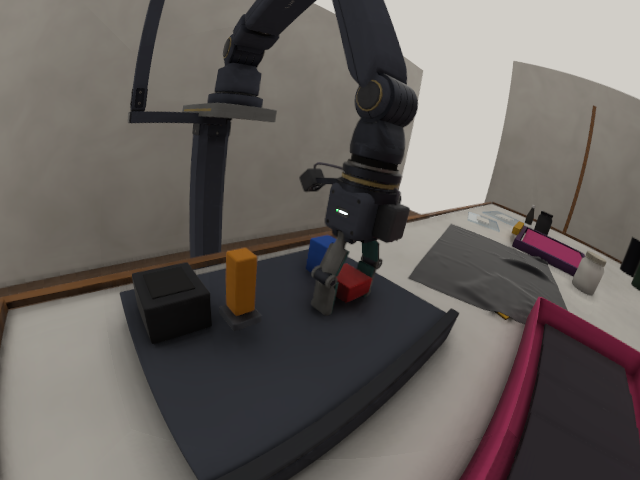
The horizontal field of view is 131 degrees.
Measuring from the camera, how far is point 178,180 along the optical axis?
1.659 metres

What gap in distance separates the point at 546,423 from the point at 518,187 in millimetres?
2752

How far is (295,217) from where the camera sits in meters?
2.543

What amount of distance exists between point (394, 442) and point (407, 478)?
0.040 metres

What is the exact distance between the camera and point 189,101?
148.4 centimetres

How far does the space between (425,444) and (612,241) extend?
2934mm

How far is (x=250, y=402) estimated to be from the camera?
0.621ft

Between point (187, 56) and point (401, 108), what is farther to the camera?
point (187, 56)

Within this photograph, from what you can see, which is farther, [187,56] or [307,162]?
[307,162]

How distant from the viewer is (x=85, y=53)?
0.896m

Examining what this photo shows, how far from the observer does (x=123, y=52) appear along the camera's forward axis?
1053mm

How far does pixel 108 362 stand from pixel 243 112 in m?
0.515

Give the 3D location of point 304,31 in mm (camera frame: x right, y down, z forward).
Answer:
(-122, -1640, 1773)

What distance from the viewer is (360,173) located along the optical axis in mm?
259

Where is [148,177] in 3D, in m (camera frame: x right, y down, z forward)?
(-1.080, -0.394, 1.503)

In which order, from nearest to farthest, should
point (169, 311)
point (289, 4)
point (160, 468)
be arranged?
point (160, 468), point (169, 311), point (289, 4)

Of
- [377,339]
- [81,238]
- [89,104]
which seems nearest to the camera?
[377,339]

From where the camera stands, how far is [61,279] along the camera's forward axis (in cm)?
121.7

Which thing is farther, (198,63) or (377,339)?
(198,63)

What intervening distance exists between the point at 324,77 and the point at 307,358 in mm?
2384

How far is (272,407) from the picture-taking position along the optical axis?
189 mm

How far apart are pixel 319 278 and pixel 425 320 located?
154 mm

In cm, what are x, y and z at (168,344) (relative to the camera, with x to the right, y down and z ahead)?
(-14.2, 9.8, 22.2)
